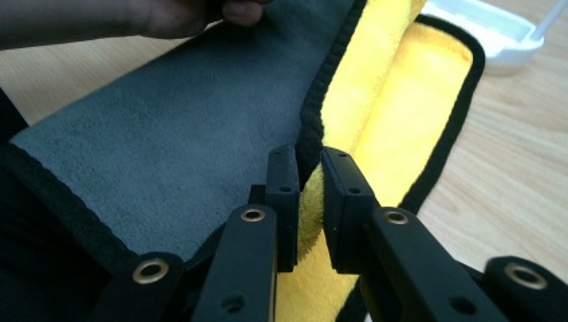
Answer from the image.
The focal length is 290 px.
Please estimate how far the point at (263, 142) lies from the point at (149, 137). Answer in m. 0.059 meters
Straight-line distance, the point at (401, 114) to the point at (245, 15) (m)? 0.119 meters
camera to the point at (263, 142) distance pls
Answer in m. 0.162 meters
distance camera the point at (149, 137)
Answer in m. 0.148 meters
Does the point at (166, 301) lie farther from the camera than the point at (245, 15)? no
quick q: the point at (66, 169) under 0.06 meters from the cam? no
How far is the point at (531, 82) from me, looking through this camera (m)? 0.238 meters
